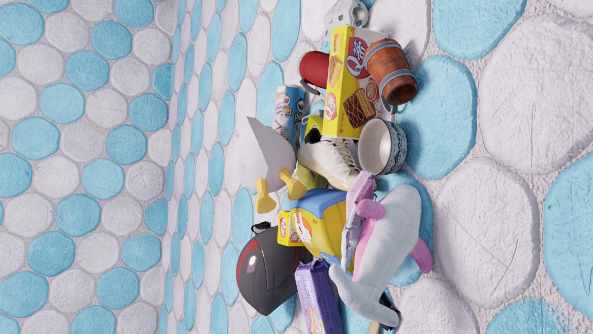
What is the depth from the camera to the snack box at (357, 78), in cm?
103.4
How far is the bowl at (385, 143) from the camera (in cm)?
96.8
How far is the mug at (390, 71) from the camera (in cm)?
96.7
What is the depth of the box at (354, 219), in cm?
94.4
